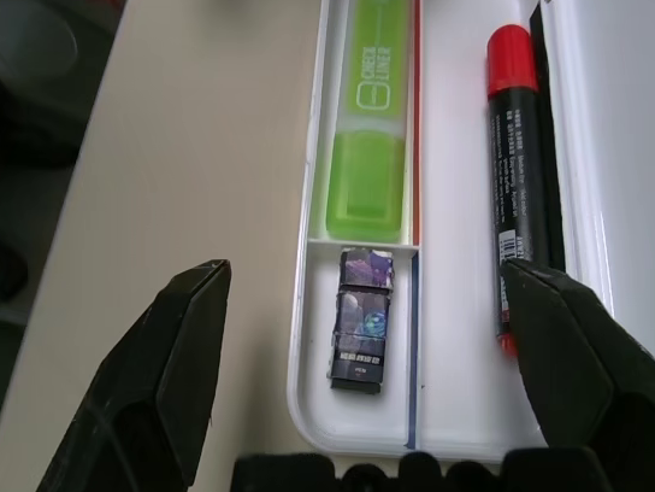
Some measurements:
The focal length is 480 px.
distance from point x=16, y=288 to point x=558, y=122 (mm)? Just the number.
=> 966
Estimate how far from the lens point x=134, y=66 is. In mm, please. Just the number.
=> 186
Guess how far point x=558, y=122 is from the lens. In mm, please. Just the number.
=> 167
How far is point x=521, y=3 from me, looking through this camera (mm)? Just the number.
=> 194
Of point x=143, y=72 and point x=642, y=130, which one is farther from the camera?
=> point x=143, y=72
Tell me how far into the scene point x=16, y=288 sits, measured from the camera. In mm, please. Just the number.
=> 866
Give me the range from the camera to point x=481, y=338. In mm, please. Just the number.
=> 154
